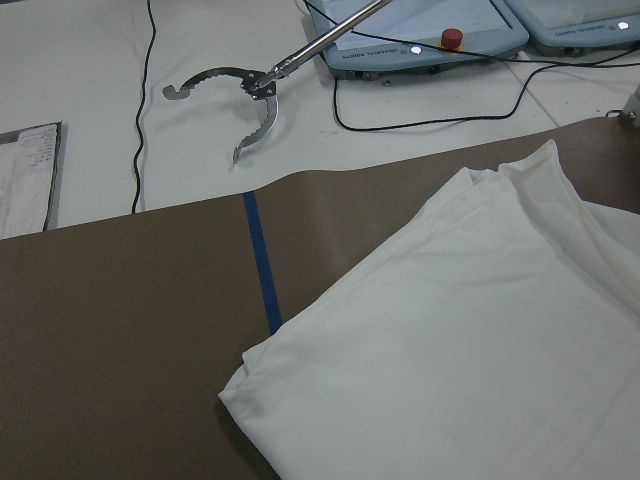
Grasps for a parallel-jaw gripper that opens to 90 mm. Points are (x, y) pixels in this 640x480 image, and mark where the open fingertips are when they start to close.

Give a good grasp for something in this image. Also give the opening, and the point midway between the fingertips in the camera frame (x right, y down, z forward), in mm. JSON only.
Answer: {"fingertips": [[520, 206], [576, 188]], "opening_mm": 55, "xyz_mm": [189, -38, 385]}

